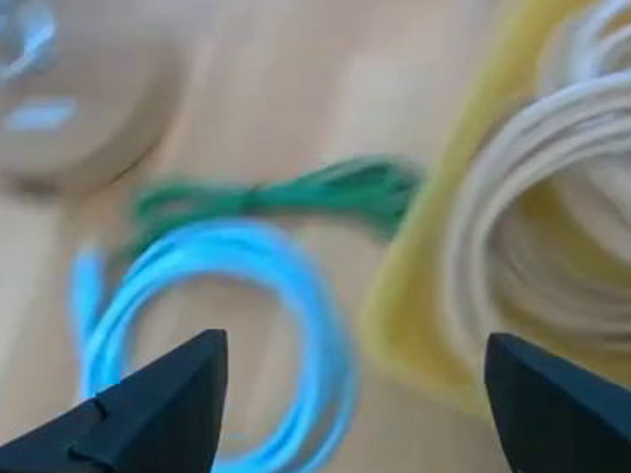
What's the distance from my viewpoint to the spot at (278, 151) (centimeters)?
31cm.
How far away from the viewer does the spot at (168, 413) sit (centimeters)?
7cm.
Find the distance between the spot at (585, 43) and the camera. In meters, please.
0.24m.
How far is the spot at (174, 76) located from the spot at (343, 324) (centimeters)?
17cm.
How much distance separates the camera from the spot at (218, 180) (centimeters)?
31cm.
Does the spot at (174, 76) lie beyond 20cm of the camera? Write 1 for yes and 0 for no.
1
